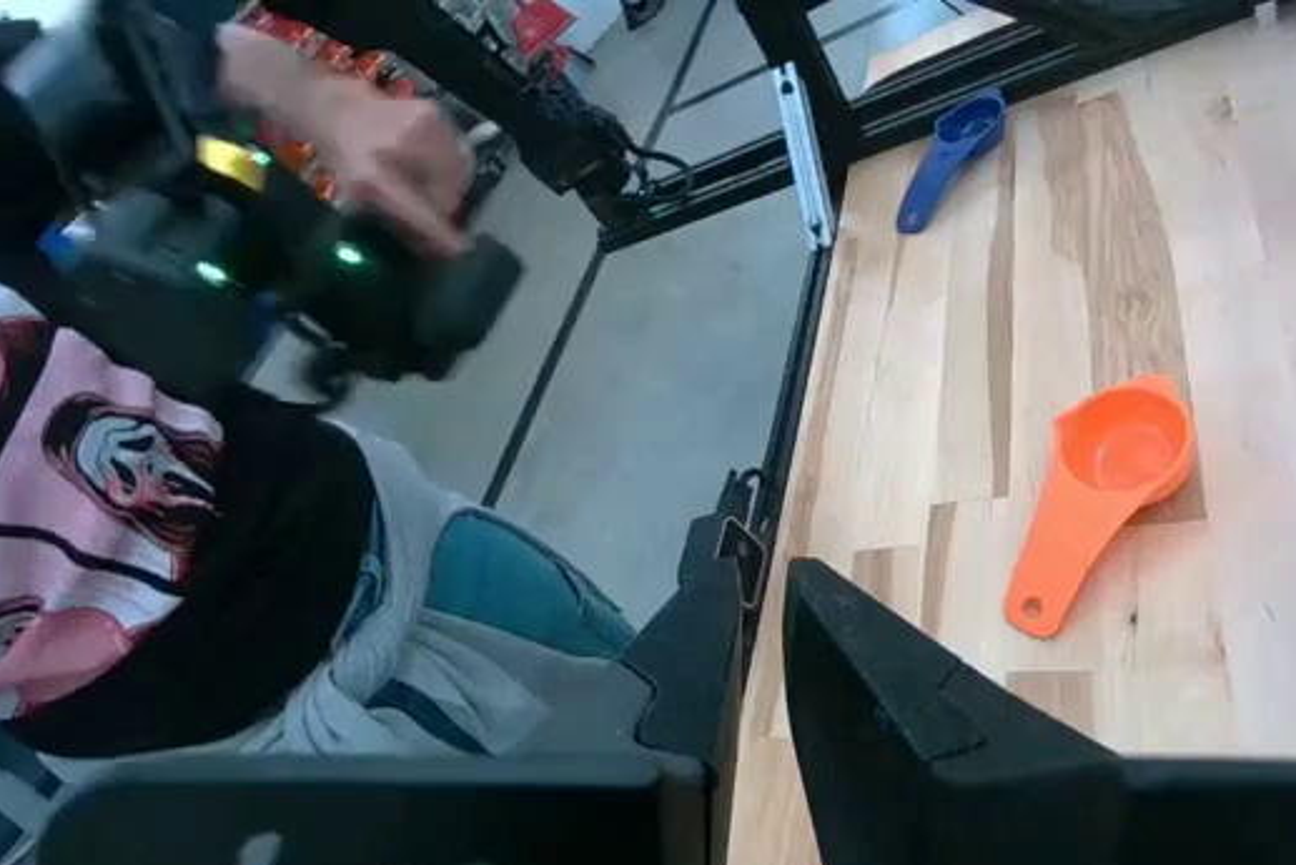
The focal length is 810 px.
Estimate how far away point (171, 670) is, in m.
0.471
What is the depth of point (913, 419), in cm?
51.0
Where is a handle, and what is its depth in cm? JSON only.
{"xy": [1081, 515], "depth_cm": 38.3}
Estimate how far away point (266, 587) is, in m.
0.505
